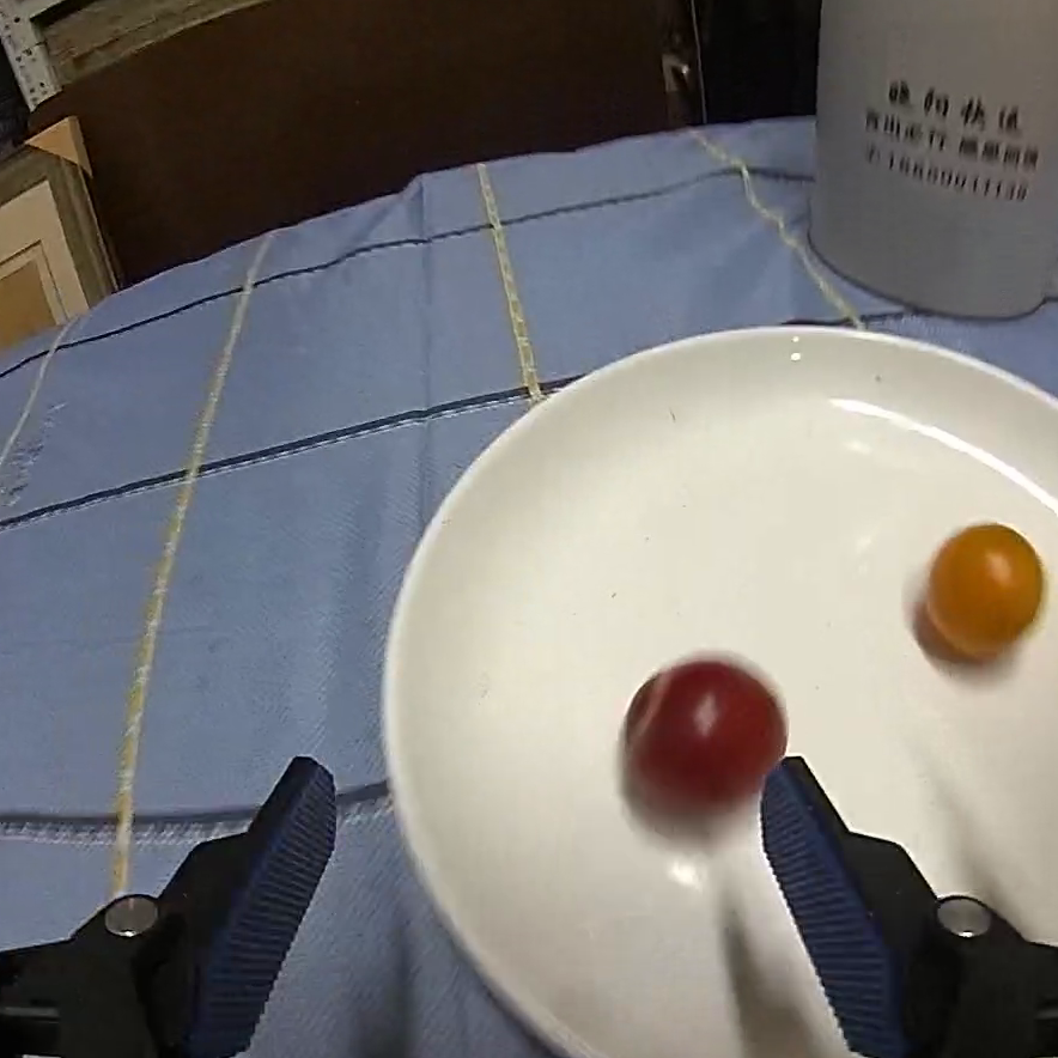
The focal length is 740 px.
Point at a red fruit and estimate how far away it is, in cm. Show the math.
Position in the image: (706, 735)
Edge pixels: (624, 743), (785, 728)
Size in the image = √((785 − 624)² + (743 − 728)²) = 162 px
Physical size ≈ 3.6 cm
Depth = focal length × physical size / size in the image = 740 × 3.6 / 162 = 16.4 cm
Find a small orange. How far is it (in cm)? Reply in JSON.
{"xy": [985, 578], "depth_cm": 17.0}
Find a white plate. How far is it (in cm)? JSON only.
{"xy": [759, 497], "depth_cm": 23.8}
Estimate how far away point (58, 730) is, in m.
0.227
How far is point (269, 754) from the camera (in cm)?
21.2
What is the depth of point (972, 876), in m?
0.156
